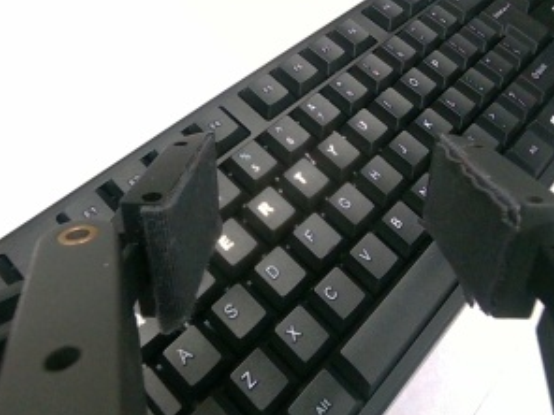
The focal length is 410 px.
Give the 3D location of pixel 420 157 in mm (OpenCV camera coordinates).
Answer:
(59, -20, 163)

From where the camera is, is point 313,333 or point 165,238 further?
point 313,333

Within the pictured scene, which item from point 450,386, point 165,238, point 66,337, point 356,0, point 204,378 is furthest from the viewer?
point 356,0

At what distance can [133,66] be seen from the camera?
7.90 inches

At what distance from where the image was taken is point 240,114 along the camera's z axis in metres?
0.17

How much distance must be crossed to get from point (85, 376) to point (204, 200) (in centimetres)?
5.6

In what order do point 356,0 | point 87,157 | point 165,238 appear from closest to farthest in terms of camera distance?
point 165,238 < point 87,157 < point 356,0

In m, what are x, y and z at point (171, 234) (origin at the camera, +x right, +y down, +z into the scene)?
(-0.020, 0.005, 0.080)

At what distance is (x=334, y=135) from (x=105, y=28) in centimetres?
13.6

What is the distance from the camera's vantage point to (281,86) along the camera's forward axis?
173mm

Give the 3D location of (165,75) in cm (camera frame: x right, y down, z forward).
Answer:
(-5.4, -6.5, 20.0)

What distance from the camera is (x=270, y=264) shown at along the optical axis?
13.9cm

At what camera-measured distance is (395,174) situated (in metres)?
0.16

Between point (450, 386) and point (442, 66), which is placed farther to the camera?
point (442, 66)

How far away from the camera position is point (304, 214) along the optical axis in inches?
6.02

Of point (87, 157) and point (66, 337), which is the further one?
point (87, 157)

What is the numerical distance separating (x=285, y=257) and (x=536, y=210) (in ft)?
0.27

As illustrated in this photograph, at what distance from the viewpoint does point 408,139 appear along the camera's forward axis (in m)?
0.17

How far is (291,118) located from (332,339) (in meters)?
0.09

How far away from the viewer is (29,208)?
0.16 meters

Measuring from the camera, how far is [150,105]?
0.19m

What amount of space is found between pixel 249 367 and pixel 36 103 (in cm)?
15.1

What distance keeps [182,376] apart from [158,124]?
0.11 m
